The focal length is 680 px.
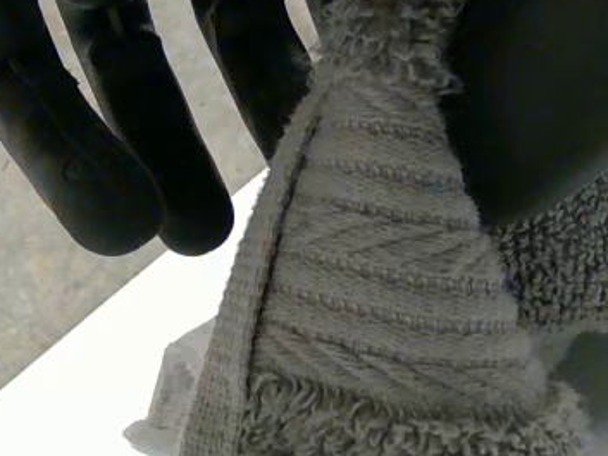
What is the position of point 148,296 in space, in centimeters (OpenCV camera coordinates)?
(-13.7, 6.1, 59.5)

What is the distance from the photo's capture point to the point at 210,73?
64.0cm

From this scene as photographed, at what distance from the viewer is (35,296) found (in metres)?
0.62

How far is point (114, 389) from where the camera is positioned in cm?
50.1

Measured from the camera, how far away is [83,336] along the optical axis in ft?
1.99

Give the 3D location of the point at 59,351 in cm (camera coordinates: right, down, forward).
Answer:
(-22.3, 11.3, 61.0)

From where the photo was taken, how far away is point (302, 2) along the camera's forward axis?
664 mm

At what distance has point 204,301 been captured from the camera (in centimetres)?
54.4

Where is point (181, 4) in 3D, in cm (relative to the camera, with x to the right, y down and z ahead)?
(-11.1, -20.2, 62.0)

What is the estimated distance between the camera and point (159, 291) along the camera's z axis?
1.946 ft

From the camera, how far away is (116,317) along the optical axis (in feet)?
1.97

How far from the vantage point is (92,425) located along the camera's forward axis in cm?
47.0
